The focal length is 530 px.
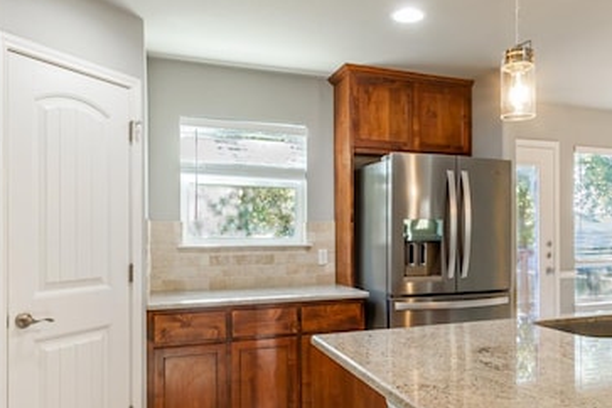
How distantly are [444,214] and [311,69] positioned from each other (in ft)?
4.67

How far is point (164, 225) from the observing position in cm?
368

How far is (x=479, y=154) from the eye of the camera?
3.90 metres

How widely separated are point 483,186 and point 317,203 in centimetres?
121

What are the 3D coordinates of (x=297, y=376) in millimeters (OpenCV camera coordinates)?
(-41, 1070, 3233)

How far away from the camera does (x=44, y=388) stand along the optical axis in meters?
2.46

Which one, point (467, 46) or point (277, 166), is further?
point (277, 166)

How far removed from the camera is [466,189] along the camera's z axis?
340 centimetres

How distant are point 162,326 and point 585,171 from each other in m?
3.96

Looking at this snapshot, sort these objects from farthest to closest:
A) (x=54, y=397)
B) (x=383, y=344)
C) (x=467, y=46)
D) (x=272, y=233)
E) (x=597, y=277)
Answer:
(x=597, y=277)
(x=272, y=233)
(x=467, y=46)
(x=54, y=397)
(x=383, y=344)

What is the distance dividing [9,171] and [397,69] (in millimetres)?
2452

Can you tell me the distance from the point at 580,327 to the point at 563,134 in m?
3.19

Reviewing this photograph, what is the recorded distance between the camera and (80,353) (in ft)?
8.62

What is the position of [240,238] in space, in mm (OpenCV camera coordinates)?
(-444, 251, 3821)

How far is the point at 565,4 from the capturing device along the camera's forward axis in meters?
2.55

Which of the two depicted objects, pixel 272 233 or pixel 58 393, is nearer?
pixel 58 393

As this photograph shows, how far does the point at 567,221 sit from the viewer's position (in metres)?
4.57

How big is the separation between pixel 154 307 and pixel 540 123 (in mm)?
3576

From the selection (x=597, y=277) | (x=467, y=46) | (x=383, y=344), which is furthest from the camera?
(x=597, y=277)

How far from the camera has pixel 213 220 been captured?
3.78 m

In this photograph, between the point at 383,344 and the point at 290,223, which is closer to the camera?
the point at 383,344

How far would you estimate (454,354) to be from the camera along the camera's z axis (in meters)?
1.42

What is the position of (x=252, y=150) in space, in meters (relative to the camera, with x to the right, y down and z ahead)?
(-0.36, -0.37, 3.89)
